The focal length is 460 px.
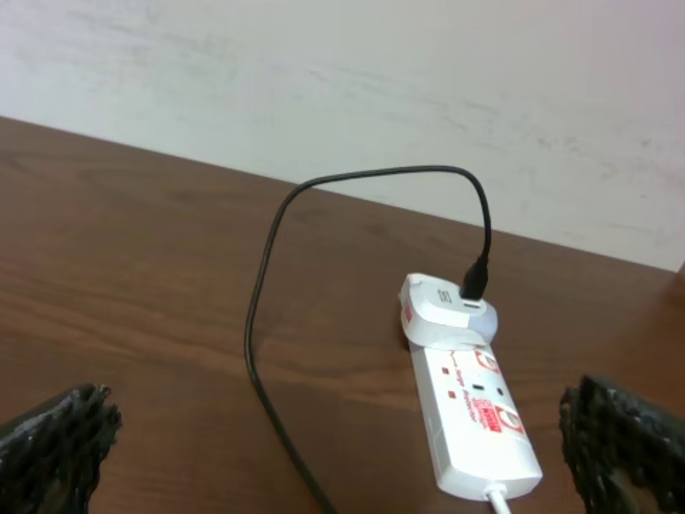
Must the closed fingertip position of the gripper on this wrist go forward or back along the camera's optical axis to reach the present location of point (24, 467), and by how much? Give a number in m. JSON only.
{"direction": "back", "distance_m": 0.029}

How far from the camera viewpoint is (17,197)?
1.411 ft

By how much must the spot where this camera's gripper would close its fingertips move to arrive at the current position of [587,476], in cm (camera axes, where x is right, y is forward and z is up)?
(4.9, -0.7, -0.7)

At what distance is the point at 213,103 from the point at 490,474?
0.494m

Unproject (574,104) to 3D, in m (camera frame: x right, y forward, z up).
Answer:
(0.289, 0.583, 0.190)

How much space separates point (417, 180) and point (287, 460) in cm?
44.5

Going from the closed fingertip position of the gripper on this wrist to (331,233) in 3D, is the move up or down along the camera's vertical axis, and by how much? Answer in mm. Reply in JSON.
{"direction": "up", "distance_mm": 61}

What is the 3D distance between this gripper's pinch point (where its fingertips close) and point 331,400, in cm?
23.2

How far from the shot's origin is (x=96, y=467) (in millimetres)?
85

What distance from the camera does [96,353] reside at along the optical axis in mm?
301

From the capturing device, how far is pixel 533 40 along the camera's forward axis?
54.2 centimetres

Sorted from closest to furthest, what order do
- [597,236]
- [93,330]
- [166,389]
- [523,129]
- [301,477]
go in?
[301,477], [166,389], [93,330], [523,129], [597,236]

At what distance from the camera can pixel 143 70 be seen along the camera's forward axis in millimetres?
542

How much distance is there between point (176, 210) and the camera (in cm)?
48.2

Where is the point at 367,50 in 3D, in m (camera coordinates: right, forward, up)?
(0.029, 0.539, 0.241)

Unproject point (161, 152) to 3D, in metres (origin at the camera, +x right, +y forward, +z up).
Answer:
(-0.234, 0.592, 0.136)

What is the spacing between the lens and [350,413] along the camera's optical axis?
1.025ft

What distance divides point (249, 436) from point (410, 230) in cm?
36.3

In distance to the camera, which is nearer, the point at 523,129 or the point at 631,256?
the point at 523,129

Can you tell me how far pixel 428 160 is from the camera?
610mm

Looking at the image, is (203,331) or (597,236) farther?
(597,236)

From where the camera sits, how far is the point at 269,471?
0.262 m

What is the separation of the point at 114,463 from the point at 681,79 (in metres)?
0.710

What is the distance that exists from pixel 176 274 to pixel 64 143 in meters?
0.298

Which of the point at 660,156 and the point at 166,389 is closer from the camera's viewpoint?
the point at 166,389

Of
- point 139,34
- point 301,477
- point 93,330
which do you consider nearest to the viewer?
point 301,477

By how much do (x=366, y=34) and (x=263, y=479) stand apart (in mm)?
474
